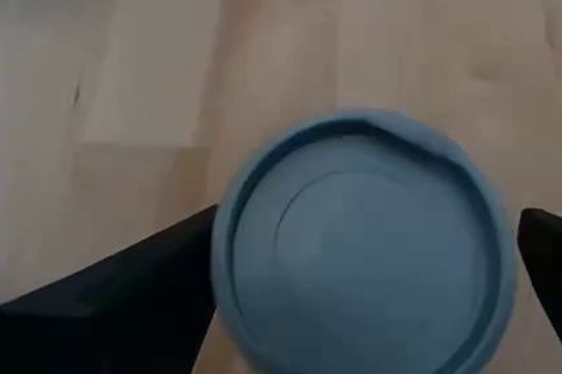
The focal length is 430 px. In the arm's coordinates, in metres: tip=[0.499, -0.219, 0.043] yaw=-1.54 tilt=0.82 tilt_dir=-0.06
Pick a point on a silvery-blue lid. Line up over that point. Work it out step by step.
Silvery-blue lid: at (364, 252)
Going straight down, the gripper lands at: (384, 231)
Offset right in the picture ≈ -0.008 m
Offset up in the picture ≈ -0.010 m
Picture right, in the arm's axes = (cos(yaw), sin(yaw)) = (cos(-1.54), sin(-1.54)) = (0.031, -1.000)
Picture up, in the arm's axes = (-sin(yaw), cos(yaw)) = (1.000, 0.031)
Move = offset right * picture right + offset up * picture up = -0.008 * (0.031, -1.000) + (-0.010) * (1.000, 0.031) = (-0.010, 0.008) m
Goal = tip + move = (0.499, -0.219) + (-0.010, 0.008) = (0.489, -0.211) m
Length of the move = sqrt((-0.010)^2 + 0.008^2) = 0.013 m
Lined up before the move (within 0.02 m)? 0.013 < 0.02, so yes
